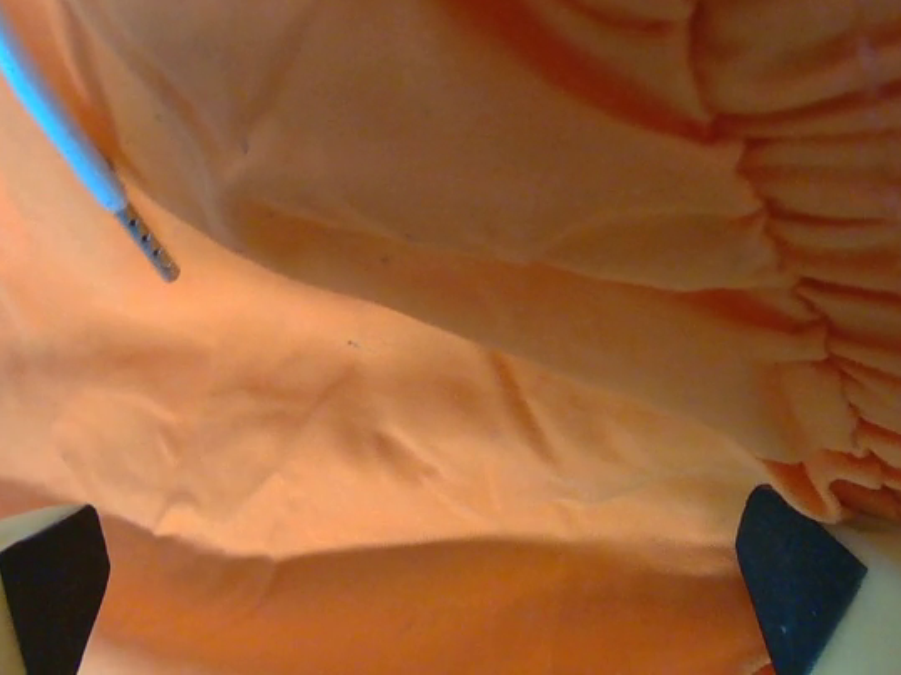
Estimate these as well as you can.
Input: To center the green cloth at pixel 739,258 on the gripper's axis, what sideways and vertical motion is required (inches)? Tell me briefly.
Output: This photo doesn't show any green cloth.
Input: Locate the gathered waistband with one point.
Output: 826,208
